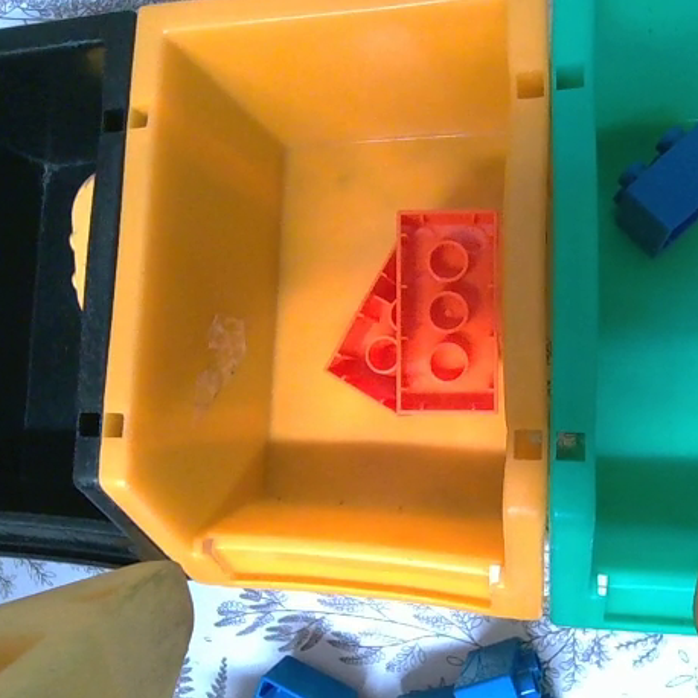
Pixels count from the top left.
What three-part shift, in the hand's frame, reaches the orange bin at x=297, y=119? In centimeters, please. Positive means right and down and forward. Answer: [-5.1, -5.9, 16.6]
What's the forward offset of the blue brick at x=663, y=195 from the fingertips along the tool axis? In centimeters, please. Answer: 11.2
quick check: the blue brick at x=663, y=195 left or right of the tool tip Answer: right
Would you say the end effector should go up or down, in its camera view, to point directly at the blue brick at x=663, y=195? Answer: up
